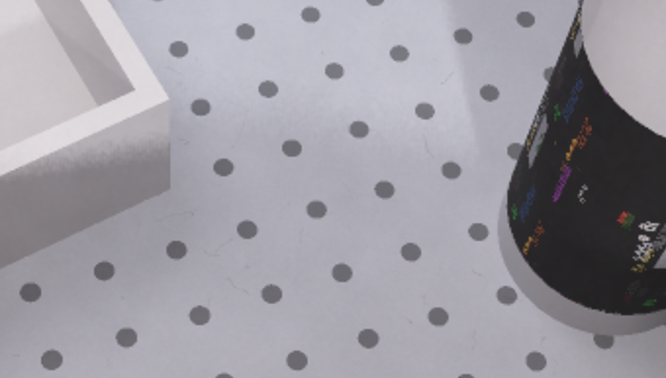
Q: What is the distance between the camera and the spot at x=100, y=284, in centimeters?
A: 44.1 cm.
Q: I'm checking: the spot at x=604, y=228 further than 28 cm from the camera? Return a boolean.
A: True
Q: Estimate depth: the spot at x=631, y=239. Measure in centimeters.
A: 39.6 cm.
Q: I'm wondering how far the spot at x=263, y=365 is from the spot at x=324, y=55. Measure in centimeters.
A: 10.2 cm.
